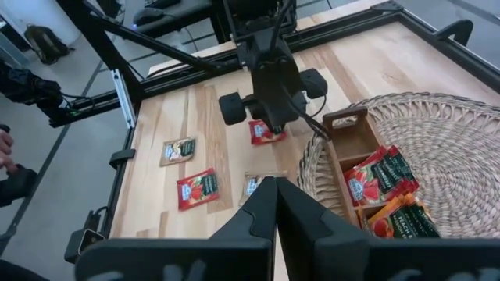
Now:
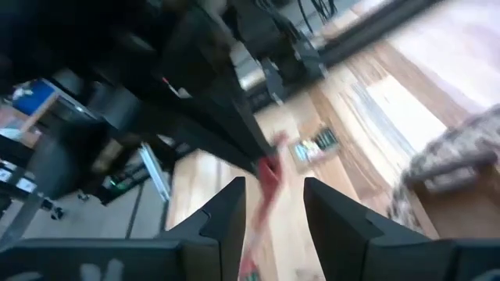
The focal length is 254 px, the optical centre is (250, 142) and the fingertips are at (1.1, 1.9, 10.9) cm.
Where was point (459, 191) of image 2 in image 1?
[347, 129]
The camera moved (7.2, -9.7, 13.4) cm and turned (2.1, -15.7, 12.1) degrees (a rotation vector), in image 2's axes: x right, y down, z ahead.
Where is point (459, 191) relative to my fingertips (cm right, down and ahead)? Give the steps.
In image 1: (347, 129)
Lens distortion: small
Without the rotation = (347, 129) rotated by (-2.1, 15.7, -12.1) degrees = (433, 106)
Disparity in y = 106 - 191 = -85 px
Pixels from centre = 106 - 142 = -36 px
Depth = (focal length × move down - pixels from centre × move ahead) / disparity = (254 × (-9.7) - (-36) × 13.4) / (-85) = (-2463.8 - (-482.4)) / (-85) = -1981.4 / (-85) = 23.3 cm
Right of the camera ≈ 19.4 cm
Down from the camera ≈ 4.6 cm
Offset = (right, down, depth) - fingertips = (19.4, 4.6, 23.3) - (1.1, 1.9, 10.9) = (18.3, 2.7, 12.4) cm
Between the fingers? no
